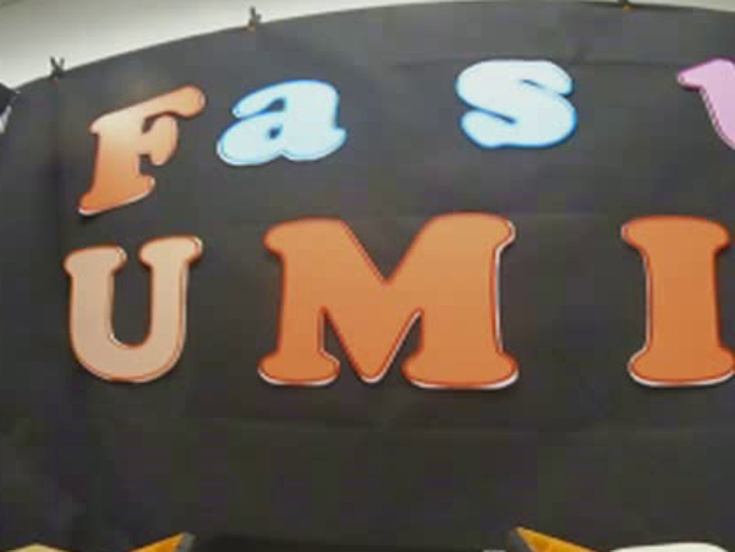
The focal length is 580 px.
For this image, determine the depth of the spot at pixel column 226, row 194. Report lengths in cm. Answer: roughly 93.6cm
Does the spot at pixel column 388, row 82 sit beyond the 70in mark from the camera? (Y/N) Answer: N
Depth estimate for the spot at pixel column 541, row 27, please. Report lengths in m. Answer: roughly 0.913m
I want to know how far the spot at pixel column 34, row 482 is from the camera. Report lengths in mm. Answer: roughly 873mm
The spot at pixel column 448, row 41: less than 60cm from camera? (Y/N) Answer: N
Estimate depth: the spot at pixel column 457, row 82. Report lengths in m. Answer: roughly 0.909m
